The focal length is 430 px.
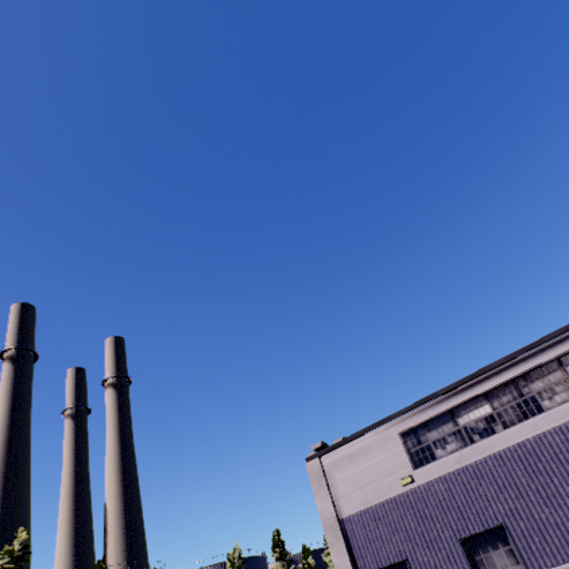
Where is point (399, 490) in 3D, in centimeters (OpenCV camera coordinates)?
(421, 755, 1460)

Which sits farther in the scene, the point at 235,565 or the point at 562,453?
the point at 235,565

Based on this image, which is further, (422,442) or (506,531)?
(422,442)

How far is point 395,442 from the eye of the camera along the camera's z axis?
15.4 meters

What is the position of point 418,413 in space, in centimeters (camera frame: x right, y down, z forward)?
(506, 494, 1543)

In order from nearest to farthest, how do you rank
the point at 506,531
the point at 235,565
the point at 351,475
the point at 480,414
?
the point at 506,531 < the point at 480,414 < the point at 351,475 < the point at 235,565

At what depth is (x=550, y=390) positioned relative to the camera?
13331 millimetres

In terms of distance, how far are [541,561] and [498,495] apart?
2055 millimetres

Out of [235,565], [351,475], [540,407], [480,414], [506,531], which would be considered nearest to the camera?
[506,531]

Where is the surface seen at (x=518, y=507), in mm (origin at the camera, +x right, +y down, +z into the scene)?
(7305, 7013, 12271)

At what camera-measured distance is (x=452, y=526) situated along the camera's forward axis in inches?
516

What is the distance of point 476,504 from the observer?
12967 mm

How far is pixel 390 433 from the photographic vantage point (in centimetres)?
1573

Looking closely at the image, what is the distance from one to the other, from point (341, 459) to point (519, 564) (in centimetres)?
689

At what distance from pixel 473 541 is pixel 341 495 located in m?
4.97

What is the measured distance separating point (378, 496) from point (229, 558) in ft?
184

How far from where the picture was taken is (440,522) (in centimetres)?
1336

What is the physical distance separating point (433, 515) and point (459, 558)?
146cm

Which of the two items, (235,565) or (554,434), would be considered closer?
(554,434)

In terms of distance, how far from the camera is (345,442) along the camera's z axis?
54.3 feet

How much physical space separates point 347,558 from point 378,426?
16.1 ft

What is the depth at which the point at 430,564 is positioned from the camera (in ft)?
42.5

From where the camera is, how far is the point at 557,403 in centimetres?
1305
